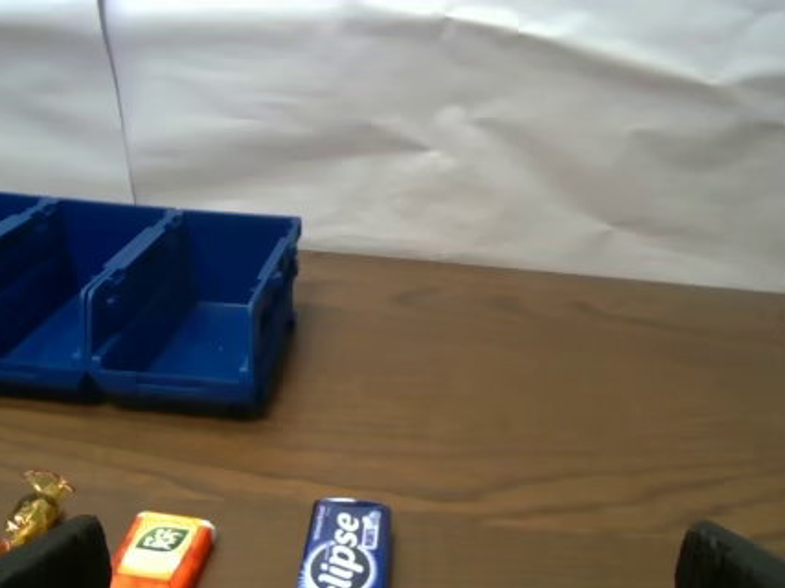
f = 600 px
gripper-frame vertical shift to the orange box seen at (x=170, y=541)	Down by 14 cm
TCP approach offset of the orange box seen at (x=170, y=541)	12 cm
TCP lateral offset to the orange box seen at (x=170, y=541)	Left by 11 cm
